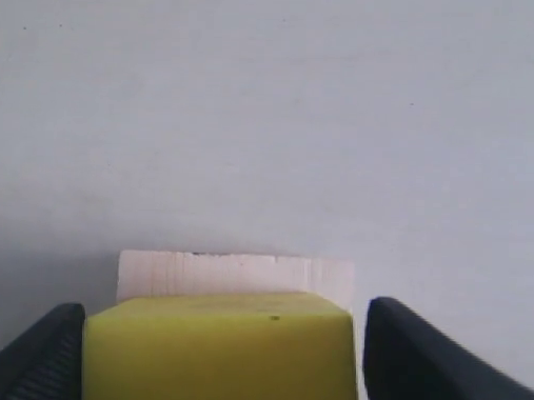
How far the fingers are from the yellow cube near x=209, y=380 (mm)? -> Close to 20 mm.
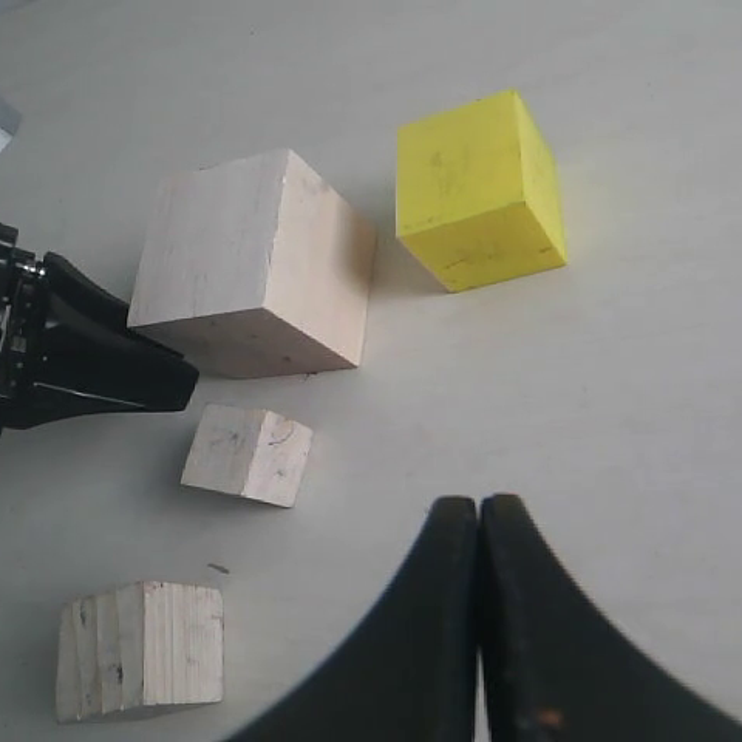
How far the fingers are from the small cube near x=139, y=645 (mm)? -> Close to 262 mm.
